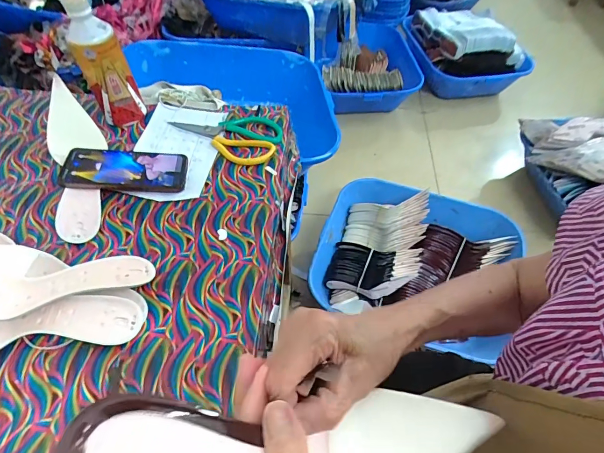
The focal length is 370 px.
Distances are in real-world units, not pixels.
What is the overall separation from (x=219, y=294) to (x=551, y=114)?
8.371 ft

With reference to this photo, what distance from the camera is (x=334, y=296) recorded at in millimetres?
1093

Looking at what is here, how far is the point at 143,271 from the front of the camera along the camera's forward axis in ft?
1.43

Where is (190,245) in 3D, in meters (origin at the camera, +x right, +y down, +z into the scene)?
(-0.147, 0.025, 0.484)

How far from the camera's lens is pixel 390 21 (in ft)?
7.04

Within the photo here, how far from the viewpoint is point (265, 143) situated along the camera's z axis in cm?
59.1

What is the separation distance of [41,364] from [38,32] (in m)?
1.50

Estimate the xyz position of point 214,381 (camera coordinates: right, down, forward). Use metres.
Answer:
(-0.090, 0.160, 0.381)

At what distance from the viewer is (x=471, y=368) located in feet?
1.65

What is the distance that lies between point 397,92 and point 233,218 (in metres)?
1.45

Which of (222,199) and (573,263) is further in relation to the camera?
(222,199)

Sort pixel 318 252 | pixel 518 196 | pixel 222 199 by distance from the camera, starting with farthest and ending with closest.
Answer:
pixel 518 196 → pixel 318 252 → pixel 222 199

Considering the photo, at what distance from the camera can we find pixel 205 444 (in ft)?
0.61

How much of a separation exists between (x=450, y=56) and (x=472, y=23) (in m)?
0.34

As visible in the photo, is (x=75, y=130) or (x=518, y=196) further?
(x=518, y=196)

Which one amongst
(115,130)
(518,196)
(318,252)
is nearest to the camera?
(115,130)

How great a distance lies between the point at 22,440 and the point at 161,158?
371mm

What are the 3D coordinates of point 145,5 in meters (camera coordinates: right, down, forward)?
(-0.655, -0.920, 1.539)

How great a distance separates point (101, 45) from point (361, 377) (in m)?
0.54

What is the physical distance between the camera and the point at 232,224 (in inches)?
19.74

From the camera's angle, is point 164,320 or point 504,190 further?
point 504,190

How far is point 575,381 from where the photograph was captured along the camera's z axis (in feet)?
0.78

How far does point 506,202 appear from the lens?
1.49 m
